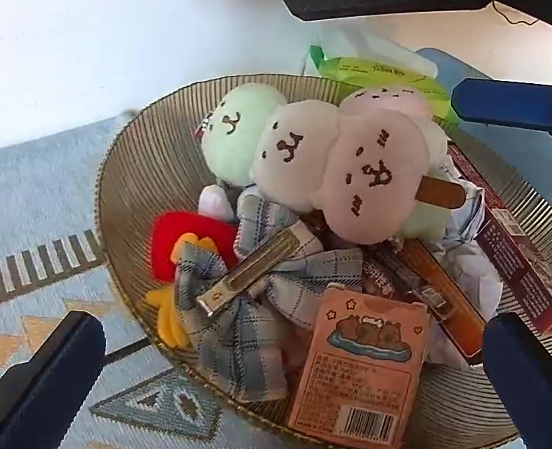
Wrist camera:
Of the spot at pixel column 450, row 76 and the spot at pixel column 68, row 374, nearest the camera position is the spot at pixel column 68, row 374.
Comparing the metal clip at column 247, row 279 with the spot at pixel column 44, row 361, the nearer to the camera is the spot at pixel column 44, row 361.
Of the spot at pixel column 47, row 24 and the spot at pixel column 528, row 29, the one farther from the camera is the spot at pixel column 528, row 29.
The camera sees the spot at pixel column 100, row 377 at a depth of 19.3cm.
The camera depth at the spot at pixel column 124, row 106 is 36.1cm.
The actual distance between the metal clip at column 247, row 279 and the spot at pixel column 124, row 106 is close to 25.7cm.
